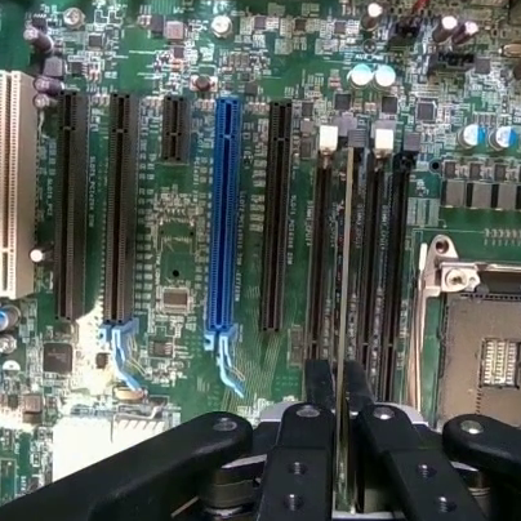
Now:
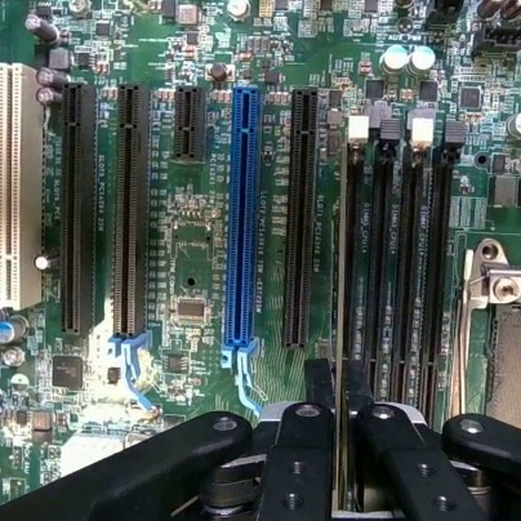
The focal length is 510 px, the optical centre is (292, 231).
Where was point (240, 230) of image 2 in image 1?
[222, 226]
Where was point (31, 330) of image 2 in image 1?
[23, 319]
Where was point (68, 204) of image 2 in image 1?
[62, 201]
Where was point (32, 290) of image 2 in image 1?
[27, 281]
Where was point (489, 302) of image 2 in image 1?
[441, 290]
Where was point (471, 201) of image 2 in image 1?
[426, 202]
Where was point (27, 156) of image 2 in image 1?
[23, 157]
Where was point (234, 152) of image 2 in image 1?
[217, 156]
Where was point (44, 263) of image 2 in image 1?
[39, 256]
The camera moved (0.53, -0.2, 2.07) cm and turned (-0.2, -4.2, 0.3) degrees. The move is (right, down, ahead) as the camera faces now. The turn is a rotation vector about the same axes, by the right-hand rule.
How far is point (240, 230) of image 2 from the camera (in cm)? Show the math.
Match in image 1: (222, 226)
Lens distortion: small
With the camera's turn undone = (222, 226) rotated by (0.2, 4.2, -0.3) degrees = (260, 225)
Disparity in x = 260 - 240 = 20 px
Pixels from centre = 260 - 292 = -32 px
Depth = (focal length * move right - pixels from centre * move ahead) / disparity = (510 * 0.53 - (-32) * 2.07) / 20 = (270.3 - (-66.24)) / 20 = 336.54 / 20 = 16.8 cm
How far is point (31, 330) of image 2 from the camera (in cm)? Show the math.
Match in image 1: (23, 319)
Lens distortion: small
With the camera's turn undone = (23, 319) rotated by (0.2, 4.2, -0.3) degrees = (70, 315)
Disparity in x = 70 - 31 = 39 px
Pixels from centre = 70 - 292 = -222 px
Depth = (focal length * move right - pixels from centre * move ahead) / disparity = (510 * 0.53 - (-222) * 2.07) / 39 = (270.3 - (-459.54)) / 39 = 729.84 / 39 = 18.7 cm
